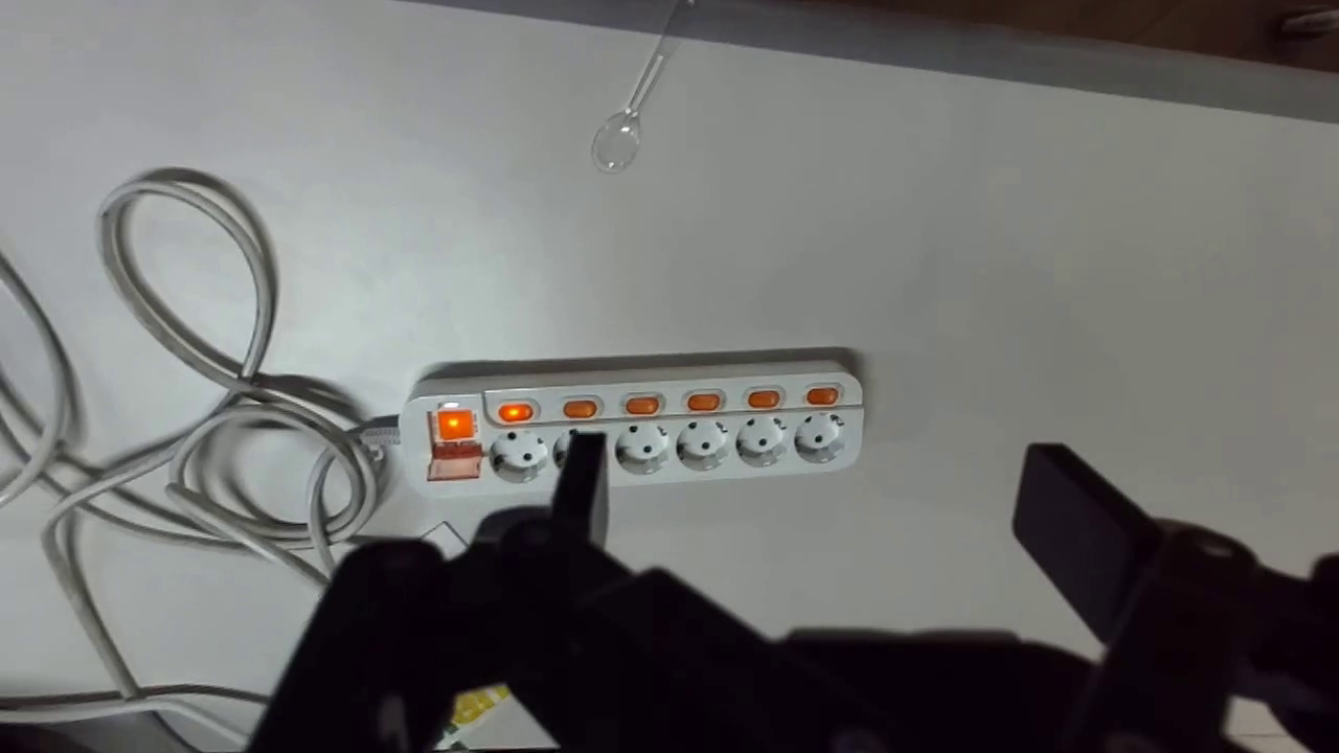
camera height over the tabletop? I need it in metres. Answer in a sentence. It's 0.52 m up.
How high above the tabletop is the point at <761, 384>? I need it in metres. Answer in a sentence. It's 0.04 m up.
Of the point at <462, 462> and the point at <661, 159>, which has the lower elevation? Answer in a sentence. It's the point at <661, 159>.
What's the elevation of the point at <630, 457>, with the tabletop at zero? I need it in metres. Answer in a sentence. It's 0.03 m up.
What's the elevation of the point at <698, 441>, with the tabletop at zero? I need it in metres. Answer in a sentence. Its height is 0.03 m.
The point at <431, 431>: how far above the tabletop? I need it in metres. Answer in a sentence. Its height is 0.03 m.
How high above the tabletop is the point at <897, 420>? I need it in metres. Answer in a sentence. Its height is 0.00 m.
